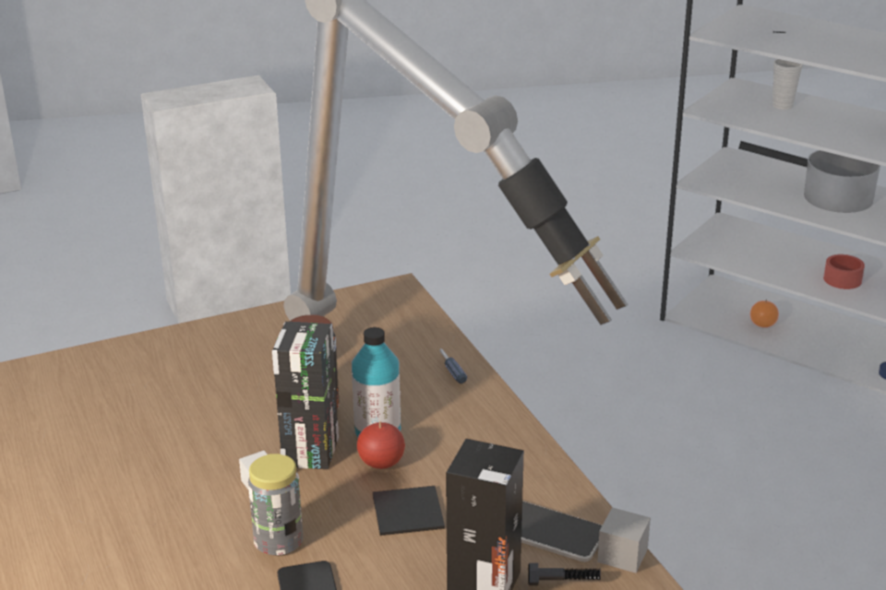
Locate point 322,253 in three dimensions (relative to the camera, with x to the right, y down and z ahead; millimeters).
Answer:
(-180, -61, 2033)

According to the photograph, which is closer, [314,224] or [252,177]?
[314,224]

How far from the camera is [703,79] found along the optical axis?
16.732ft

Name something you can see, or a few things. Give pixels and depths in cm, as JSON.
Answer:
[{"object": "bottle", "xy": [376, 383], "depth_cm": 190.3}, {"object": "tile", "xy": [408, 510], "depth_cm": 181.6}]

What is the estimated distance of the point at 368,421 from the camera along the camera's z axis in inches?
76.32

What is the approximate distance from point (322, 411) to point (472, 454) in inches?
12.28

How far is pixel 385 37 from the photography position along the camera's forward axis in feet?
5.75

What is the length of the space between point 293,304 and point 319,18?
478 millimetres

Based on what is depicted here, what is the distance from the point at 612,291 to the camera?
1.75 meters

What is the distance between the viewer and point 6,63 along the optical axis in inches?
185.03

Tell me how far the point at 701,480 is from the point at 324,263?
51.27 inches

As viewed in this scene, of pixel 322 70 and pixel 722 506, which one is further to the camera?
pixel 722 506

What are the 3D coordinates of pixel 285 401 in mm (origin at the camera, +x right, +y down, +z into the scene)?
(-214, 145, 1852)

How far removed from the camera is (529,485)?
187.0 cm

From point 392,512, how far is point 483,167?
2.73 metres

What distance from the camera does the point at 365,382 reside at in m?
1.91

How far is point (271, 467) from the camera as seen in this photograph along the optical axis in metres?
1.71

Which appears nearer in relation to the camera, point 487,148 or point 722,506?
point 487,148
